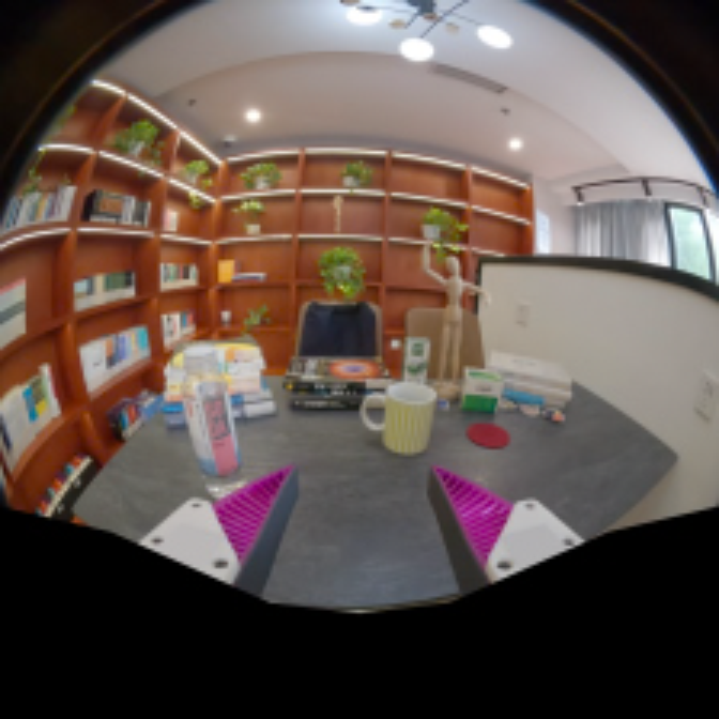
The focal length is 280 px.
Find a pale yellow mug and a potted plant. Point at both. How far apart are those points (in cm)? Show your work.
Pale yellow mug: pixel (409, 409), depth ≈ 40.3 cm
Potted plant: pixel (341, 271), depth ≈ 238.8 cm
Gap in the image plane ≈ 87.2 cm
Depth gap = 238.8 − 40.3 = 198.5 cm
Distance = √(gap in the image plane² + depth gap²) = √(87.2² + 198.5²) = 216.8 cm
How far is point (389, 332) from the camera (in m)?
2.66
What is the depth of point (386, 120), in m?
1.70
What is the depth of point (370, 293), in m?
2.63
